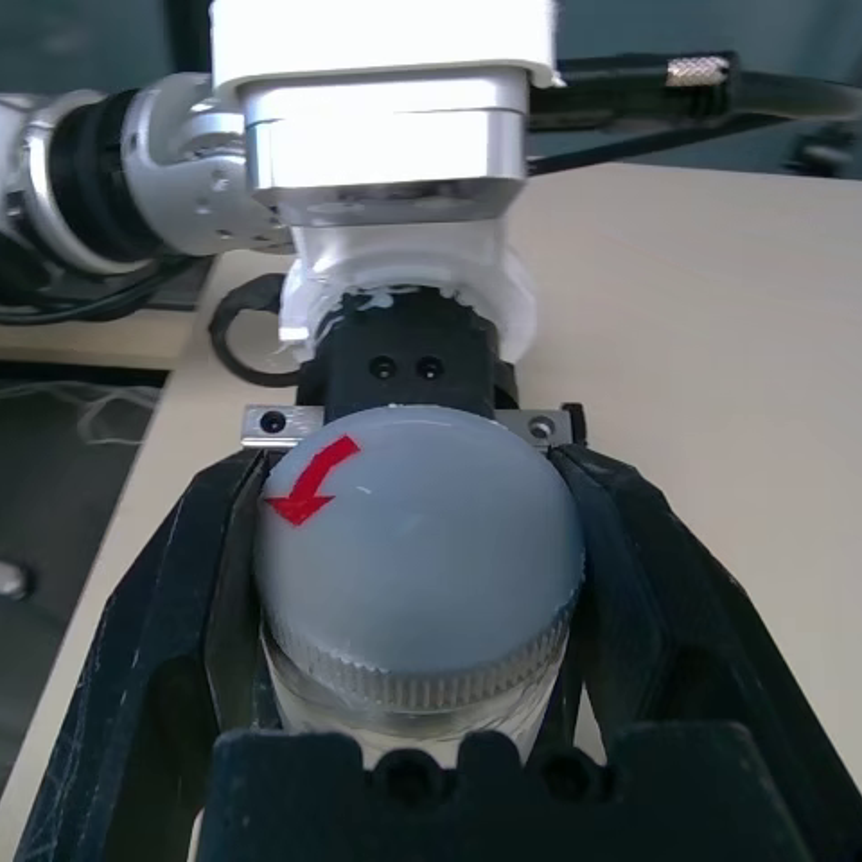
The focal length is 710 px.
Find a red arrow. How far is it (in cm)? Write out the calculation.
Pixel: (302, 503)
Endpoints: (280, 515), (357, 448)
Size in pixels = √((357 − 280)² + (515 − 448)²) = 102 px
Real size ≈ 1.7 cm
Distance from the camera = focal length × real size / size in pixels = 710 × 1.7 / 102 = 11.8 cm
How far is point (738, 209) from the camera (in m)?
0.626
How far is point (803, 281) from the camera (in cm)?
54.3
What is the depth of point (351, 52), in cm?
11.0
